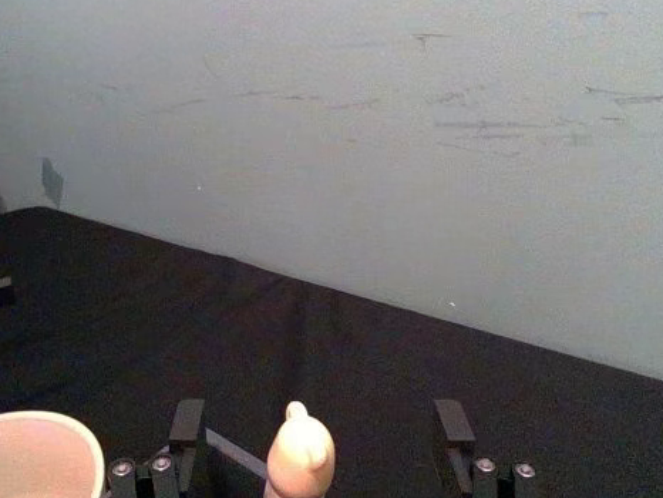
[request] The surface at (508,107) closer than 300 millimeters to the lens? Write 1 for yes and 0 for no.
[reply] 0
[request] Tell me how far into the scene the surface at (386,161) sits, measured from the camera.
[reply] 439 millimeters
[request] I need to know which is nearer the camera, the surface at (279,481) or the surface at (100,197).
[reply] the surface at (279,481)
